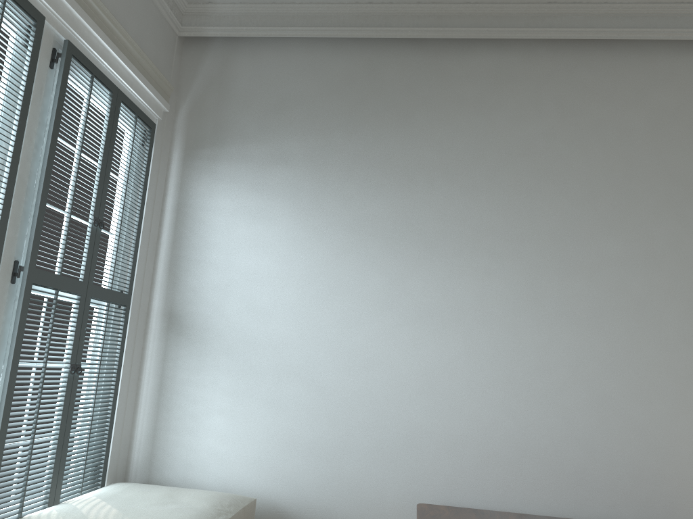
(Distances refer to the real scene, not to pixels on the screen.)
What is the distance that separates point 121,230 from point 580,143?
8.15 ft

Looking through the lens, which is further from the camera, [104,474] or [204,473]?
[204,473]

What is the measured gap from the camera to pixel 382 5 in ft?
11.2

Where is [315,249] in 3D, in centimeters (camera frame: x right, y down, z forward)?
(-18, -5, 334)

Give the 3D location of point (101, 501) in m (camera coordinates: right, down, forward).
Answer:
(-1.05, 1.04, 2.57)

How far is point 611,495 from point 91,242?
2763 millimetres

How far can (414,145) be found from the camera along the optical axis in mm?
3395

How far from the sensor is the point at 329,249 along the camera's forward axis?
10.9ft

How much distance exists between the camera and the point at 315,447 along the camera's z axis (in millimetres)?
3141

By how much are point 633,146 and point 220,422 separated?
8.79ft

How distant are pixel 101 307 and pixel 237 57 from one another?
1684mm

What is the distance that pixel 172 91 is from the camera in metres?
3.57

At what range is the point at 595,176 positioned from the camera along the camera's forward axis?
324 centimetres

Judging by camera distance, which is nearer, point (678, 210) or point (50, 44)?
point (50, 44)

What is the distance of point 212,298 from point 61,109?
1.29 metres

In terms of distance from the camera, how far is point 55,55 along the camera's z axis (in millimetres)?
2504

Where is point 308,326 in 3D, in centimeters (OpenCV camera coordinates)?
(-20, 36, 327)

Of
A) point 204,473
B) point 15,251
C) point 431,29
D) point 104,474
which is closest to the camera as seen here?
point 15,251

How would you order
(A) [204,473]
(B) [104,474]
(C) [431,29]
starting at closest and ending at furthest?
(B) [104,474], (A) [204,473], (C) [431,29]

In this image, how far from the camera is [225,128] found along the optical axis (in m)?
3.55

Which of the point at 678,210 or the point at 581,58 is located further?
the point at 581,58

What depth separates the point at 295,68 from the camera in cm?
357

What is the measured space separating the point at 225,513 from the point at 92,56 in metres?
2.13
